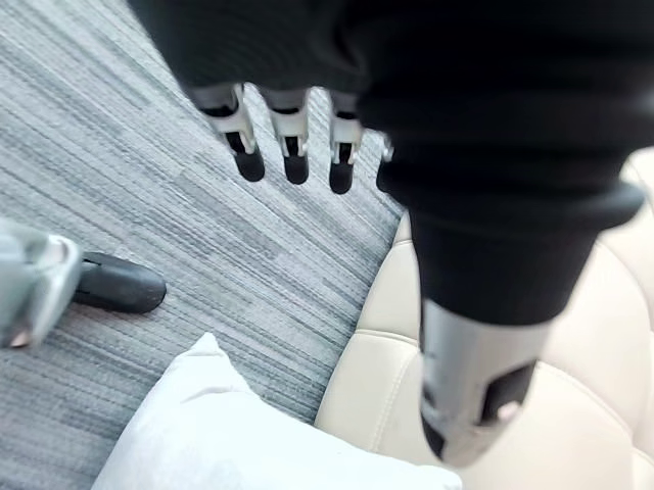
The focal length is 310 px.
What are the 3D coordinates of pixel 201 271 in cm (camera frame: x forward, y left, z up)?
(46.5, 20.1, -2.6)

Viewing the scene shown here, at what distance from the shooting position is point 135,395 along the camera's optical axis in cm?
39.9

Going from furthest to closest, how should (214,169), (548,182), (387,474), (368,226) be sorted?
1. (368,226)
2. (214,169)
3. (387,474)
4. (548,182)

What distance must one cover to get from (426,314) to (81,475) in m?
0.49

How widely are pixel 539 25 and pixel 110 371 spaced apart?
498 mm

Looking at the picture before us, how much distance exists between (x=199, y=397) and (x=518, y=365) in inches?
14.67

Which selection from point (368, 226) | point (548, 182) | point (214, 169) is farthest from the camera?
point (368, 226)

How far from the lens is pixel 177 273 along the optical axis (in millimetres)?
446

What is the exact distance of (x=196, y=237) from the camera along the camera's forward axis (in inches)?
18.32

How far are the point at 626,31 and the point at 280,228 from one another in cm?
53.0

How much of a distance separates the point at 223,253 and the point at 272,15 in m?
0.47

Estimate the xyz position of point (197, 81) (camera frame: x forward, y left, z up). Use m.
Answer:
(0.069, 0.031, 0.039)

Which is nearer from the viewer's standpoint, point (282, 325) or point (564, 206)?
point (564, 206)

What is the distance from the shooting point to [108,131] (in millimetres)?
417

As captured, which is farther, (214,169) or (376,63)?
(214,169)

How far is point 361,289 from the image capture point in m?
0.62

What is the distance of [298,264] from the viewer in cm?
55.4

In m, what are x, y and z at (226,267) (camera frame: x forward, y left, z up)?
(0.485, 0.171, -0.022)

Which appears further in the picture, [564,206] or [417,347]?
[417,347]

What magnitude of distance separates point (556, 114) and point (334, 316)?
1.862 ft

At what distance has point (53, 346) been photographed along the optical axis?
36.0cm

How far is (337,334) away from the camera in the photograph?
0.58 m

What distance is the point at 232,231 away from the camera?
1.627ft
